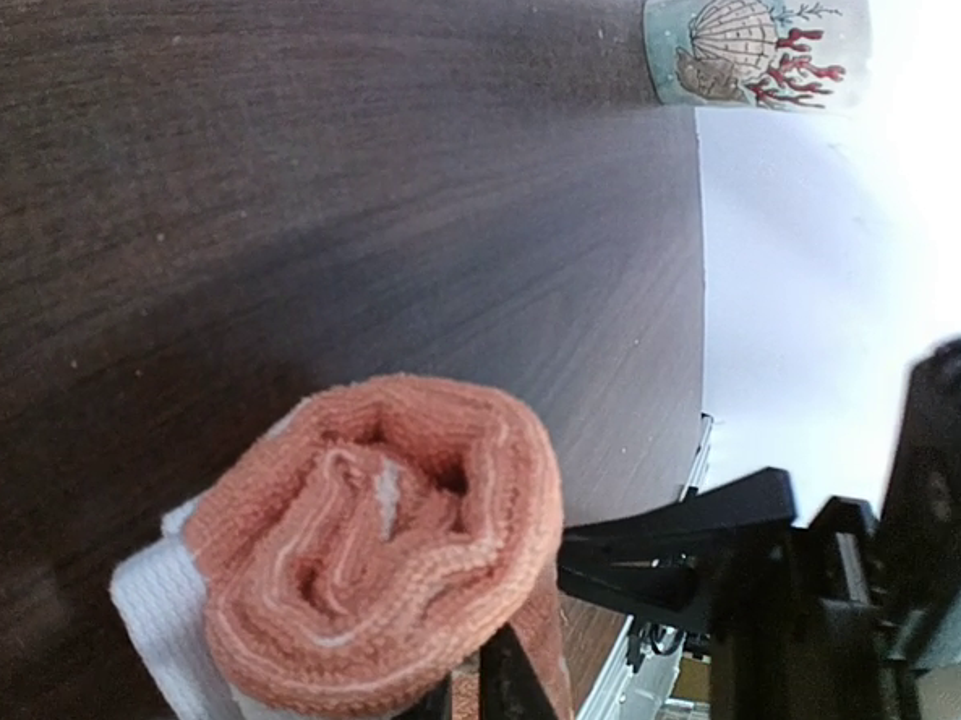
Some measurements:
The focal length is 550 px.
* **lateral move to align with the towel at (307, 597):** Left: 2 centimeters
